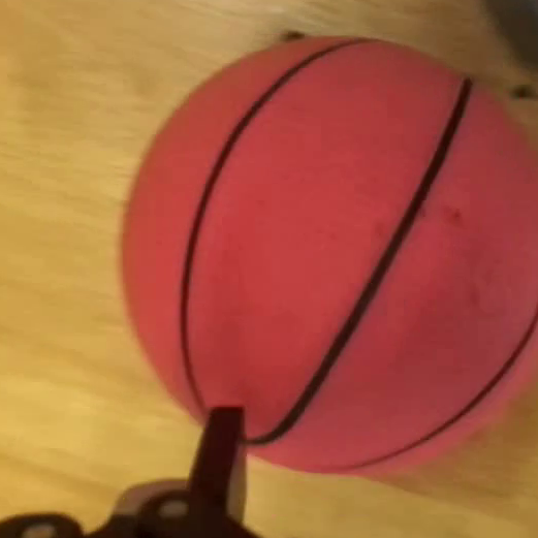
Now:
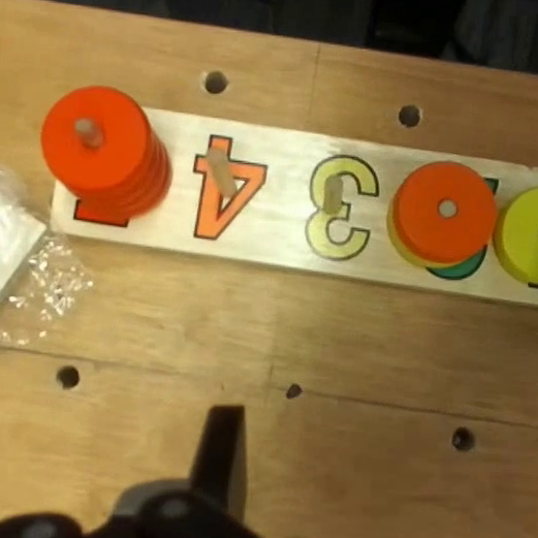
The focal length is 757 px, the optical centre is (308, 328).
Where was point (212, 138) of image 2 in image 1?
out of view
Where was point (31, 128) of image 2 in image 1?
out of view
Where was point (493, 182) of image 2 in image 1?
out of view
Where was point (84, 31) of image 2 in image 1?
out of view
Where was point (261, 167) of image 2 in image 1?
out of view
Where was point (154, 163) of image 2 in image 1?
out of view
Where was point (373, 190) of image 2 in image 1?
out of view
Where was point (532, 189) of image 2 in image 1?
out of view
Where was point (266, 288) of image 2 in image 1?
out of view
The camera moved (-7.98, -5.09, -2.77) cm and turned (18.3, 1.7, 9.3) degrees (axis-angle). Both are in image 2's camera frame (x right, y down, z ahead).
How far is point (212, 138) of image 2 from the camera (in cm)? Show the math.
Same point in image 1: out of view, so can't triangulate
Estimated depth ≈ 29.6 cm
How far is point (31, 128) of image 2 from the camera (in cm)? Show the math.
Same point in image 1: out of view, so can't triangulate
Estimated depth ≈ 30.9 cm
